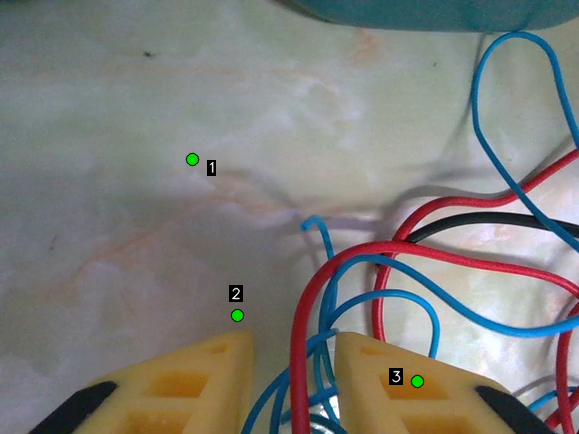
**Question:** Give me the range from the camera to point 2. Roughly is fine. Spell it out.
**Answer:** nine centimetres

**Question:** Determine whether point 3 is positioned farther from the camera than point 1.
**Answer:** no

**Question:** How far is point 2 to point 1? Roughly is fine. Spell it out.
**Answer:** four centimetres

